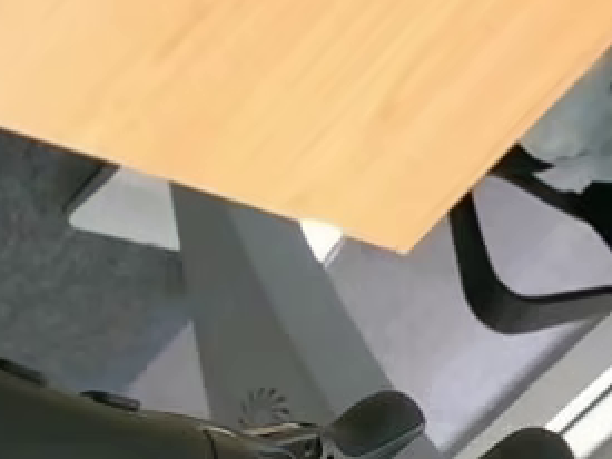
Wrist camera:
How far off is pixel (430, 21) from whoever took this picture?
The depth at pixel (430, 21) is 55 cm.
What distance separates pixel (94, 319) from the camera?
The estimated depth of pixel (94, 319) from the camera is 209 cm.
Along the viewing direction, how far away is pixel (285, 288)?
Pixel (285, 288) sits 155 cm from the camera.
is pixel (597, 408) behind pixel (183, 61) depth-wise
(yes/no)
Yes.
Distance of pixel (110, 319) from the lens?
In camera coordinates, pixel (110, 319) has a depth of 212 cm.
